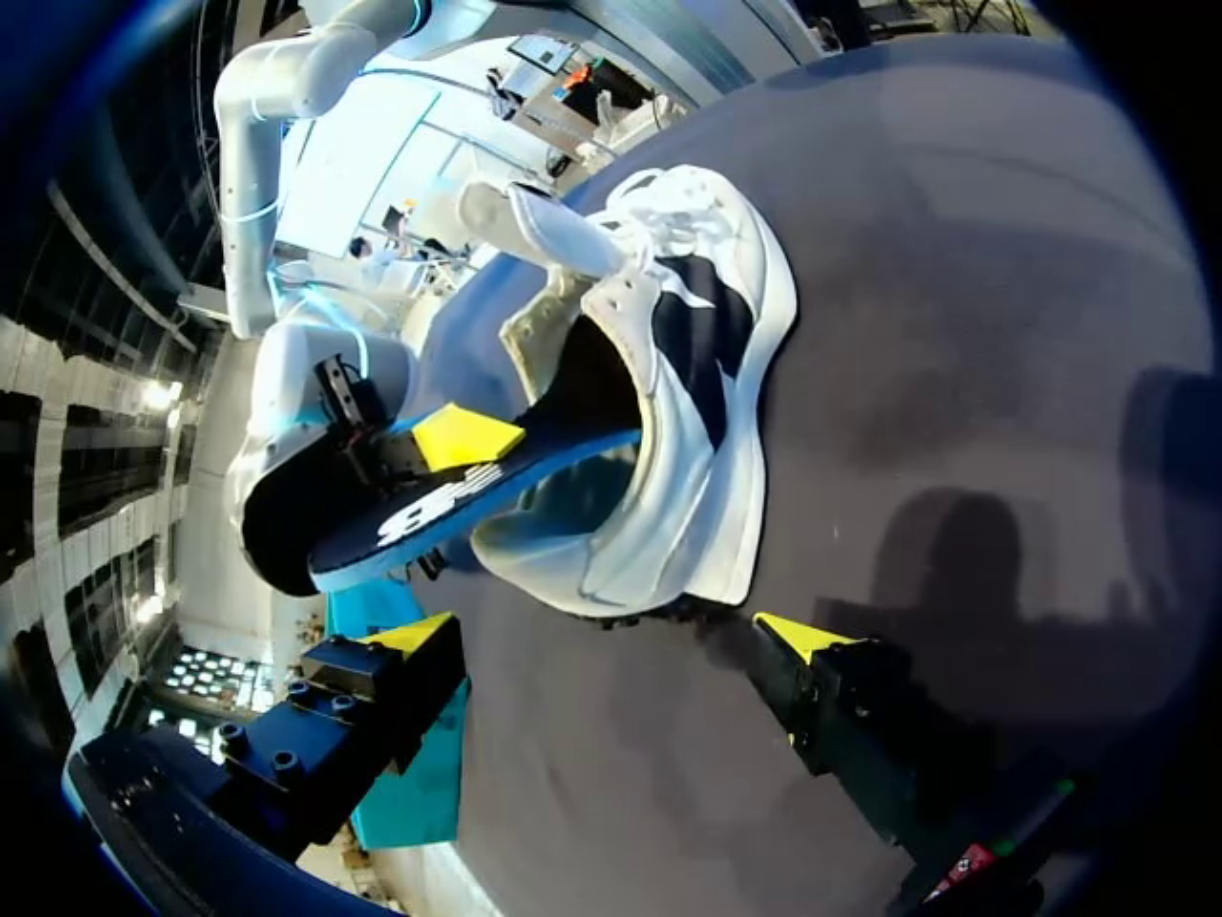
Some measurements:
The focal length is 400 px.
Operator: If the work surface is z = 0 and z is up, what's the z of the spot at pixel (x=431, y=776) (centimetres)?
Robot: 4
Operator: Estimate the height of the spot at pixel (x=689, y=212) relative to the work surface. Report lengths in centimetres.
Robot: 7
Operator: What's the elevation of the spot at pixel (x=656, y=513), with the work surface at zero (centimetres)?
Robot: 7
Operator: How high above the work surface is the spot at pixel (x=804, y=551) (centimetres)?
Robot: 0
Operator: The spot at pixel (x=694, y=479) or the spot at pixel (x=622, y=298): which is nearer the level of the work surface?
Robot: spot at pixel (x=694, y=479)
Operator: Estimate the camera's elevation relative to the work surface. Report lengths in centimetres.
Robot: 18
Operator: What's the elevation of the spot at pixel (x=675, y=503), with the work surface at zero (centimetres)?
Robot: 6
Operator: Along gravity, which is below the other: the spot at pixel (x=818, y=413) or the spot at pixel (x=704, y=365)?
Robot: spot at pixel (x=818, y=413)
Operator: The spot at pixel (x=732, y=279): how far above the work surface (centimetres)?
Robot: 4
